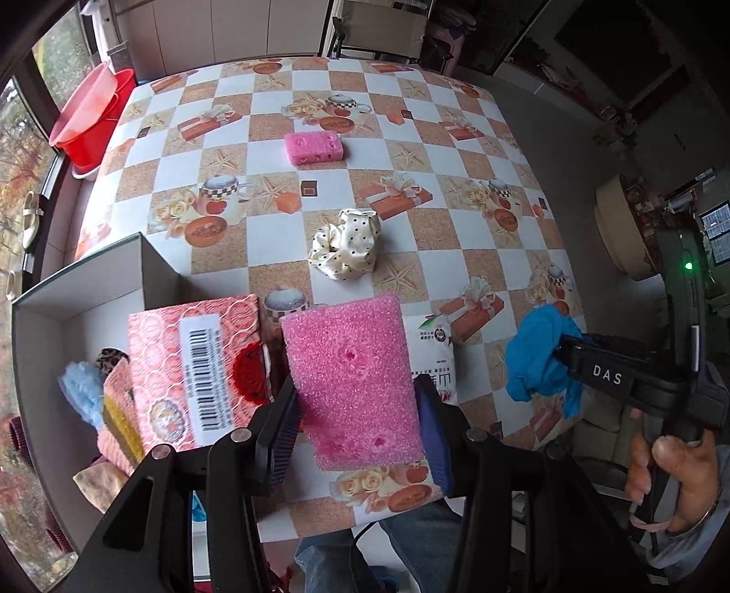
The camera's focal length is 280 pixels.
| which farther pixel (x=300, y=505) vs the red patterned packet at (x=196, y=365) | pixel (x=300, y=505) |
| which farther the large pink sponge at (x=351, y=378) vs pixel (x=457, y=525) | pixel (x=457, y=525) |
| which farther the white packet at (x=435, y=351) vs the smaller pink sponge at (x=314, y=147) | the smaller pink sponge |
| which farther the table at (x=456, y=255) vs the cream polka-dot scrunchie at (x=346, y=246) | the table |
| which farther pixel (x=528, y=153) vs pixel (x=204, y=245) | pixel (x=528, y=153) |
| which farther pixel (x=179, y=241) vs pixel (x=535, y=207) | pixel (x=535, y=207) |
